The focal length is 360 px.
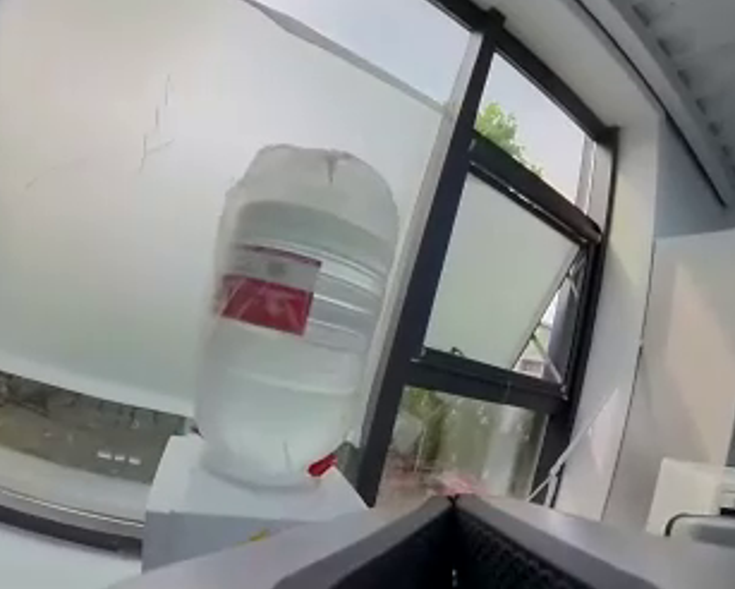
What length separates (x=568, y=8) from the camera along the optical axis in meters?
1.147

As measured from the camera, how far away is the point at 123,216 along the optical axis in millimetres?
888

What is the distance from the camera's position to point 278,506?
41.8 centimetres

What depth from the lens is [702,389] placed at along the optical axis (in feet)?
2.971

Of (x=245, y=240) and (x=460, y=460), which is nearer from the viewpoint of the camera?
(x=245, y=240)

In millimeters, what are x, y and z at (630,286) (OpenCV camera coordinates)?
(1141, -58, 1317)

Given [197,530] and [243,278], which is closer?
[197,530]

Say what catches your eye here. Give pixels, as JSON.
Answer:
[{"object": "clear rounded bottle", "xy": [298, 317]}]

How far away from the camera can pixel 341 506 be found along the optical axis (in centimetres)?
46.7

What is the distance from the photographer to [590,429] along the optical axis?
1273mm

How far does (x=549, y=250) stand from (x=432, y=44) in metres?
1.005

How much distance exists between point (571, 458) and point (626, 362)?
1.614 feet

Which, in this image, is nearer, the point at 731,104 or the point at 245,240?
the point at 245,240

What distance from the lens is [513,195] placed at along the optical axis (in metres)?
1.368

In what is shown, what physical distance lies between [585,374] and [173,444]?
154.6 centimetres

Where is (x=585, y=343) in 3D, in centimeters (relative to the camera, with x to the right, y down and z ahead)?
(98.1, 21.5, 143.1)

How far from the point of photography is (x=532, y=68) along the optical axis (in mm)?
1462

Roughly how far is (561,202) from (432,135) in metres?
0.663
